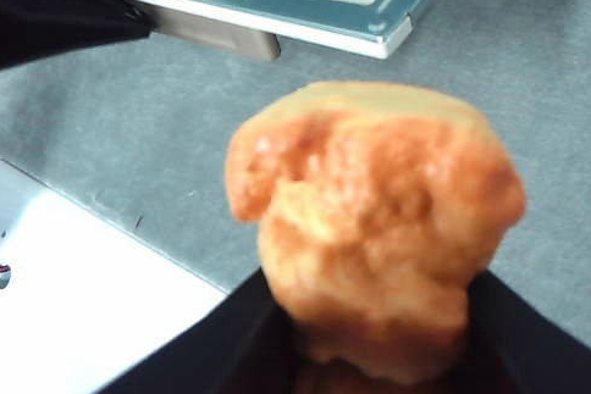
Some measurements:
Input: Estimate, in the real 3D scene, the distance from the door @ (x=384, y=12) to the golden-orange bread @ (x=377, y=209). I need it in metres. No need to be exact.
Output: 0.14 m
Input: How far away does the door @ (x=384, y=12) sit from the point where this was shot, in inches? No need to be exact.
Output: 8 in
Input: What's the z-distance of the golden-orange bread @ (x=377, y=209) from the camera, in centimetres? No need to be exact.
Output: 8 cm
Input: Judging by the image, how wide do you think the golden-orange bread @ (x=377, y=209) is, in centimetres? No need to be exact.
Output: 4 cm
